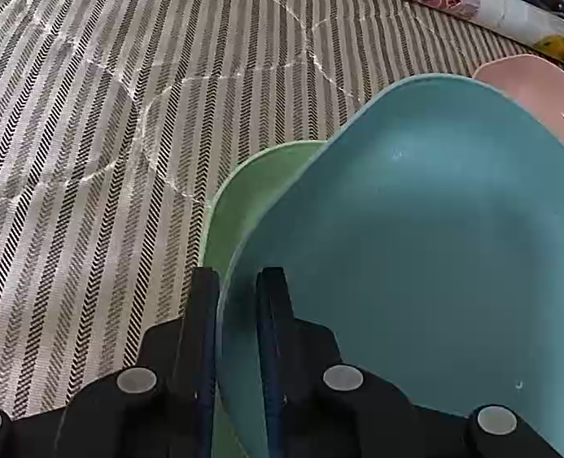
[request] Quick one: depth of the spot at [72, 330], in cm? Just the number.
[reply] 15.0
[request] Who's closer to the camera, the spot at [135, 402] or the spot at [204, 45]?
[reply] spot at [135, 402]
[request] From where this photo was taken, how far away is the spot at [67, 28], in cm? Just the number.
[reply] 20.3
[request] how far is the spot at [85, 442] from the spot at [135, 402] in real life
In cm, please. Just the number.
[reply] 1.1
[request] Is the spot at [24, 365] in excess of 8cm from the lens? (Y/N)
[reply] Y
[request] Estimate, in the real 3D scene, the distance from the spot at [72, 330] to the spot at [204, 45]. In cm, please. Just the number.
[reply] 14.7
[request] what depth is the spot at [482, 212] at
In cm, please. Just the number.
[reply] 16.5
